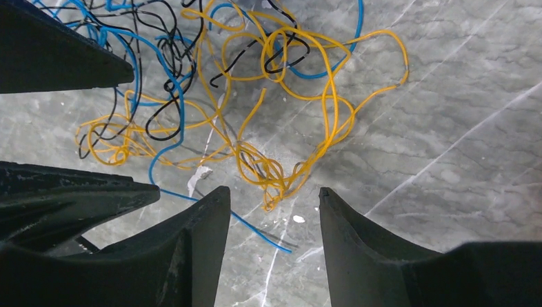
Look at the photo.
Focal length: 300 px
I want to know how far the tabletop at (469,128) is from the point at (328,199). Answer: 10.0 centimetres.
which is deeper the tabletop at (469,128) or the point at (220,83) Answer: The point at (220,83).
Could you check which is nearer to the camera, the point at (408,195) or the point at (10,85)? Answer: The point at (10,85).
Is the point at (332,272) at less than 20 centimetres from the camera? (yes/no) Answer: Yes.
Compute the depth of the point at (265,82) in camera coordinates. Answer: 19.8 centimetres.
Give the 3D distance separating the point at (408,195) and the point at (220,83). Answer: 14.4 centimetres.
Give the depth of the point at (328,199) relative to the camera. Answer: 11.9 centimetres.
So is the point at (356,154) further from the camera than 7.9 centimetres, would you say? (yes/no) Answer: Yes.
